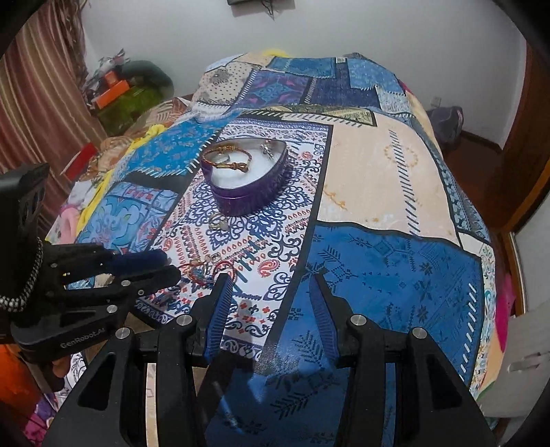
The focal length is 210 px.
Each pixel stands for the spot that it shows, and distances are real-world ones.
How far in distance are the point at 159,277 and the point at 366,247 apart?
0.540 feet

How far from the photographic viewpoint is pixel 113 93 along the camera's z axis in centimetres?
99.8

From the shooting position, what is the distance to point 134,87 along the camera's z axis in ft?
3.69

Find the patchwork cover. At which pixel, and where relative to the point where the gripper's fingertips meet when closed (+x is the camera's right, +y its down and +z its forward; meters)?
[395, 275], offset (0.095, -0.001, 0.007)

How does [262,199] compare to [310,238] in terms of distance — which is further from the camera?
[262,199]

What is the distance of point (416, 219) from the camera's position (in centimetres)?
17.7

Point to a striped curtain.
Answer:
[31,86]

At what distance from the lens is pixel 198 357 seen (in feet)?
0.21

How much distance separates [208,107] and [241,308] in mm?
584

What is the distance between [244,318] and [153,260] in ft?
0.30

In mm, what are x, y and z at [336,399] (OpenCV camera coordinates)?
(37, 93, 82)

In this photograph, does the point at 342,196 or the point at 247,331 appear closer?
the point at 247,331

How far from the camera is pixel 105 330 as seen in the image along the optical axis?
8.4 cm

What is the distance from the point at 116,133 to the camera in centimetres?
134.7

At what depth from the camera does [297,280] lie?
14.6 cm

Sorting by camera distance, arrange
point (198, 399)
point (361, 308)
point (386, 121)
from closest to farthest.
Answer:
point (198, 399), point (361, 308), point (386, 121)

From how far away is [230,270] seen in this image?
0.546 feet

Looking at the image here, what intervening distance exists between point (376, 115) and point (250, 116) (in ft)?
0.77

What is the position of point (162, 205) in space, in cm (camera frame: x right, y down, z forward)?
(-13.4, -2.8, 24.4)
